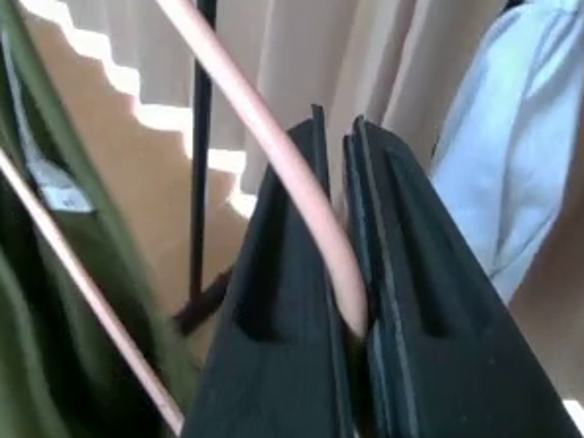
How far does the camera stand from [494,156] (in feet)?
0.88

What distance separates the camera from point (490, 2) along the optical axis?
2.350 ft

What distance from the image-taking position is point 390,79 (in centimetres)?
89.9

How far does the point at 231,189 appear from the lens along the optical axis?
1.24m

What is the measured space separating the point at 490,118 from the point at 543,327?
834 mm

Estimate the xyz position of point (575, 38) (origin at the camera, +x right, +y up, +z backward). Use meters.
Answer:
(0.116, 0.074, -0.255)

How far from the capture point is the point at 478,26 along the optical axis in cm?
75.0

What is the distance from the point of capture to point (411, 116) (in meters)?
0.92

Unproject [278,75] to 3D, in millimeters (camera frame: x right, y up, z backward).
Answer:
(-19, 220, -970)

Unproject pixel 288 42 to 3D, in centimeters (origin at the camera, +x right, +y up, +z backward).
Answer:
(-0.4, 25.5, -90.7)

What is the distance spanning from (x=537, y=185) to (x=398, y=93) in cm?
63.5

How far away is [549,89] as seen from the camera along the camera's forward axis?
26.1cm

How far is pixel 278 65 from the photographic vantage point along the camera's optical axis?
953mm

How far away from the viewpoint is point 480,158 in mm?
271
